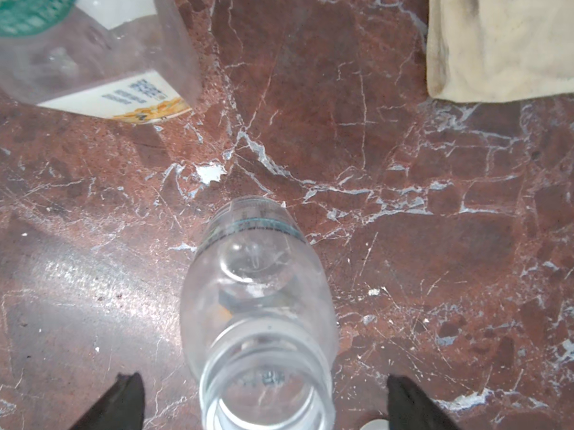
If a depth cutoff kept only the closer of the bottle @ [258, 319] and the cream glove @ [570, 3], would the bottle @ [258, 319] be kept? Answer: yes
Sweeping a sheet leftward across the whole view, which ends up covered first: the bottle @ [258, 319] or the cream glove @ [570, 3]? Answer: the cream glove
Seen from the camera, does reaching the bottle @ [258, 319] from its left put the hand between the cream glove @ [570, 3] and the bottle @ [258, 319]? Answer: no
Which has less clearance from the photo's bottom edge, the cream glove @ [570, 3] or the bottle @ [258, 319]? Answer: the bottle
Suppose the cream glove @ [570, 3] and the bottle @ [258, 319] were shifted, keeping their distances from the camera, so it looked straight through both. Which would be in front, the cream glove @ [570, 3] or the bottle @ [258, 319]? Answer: the bottle
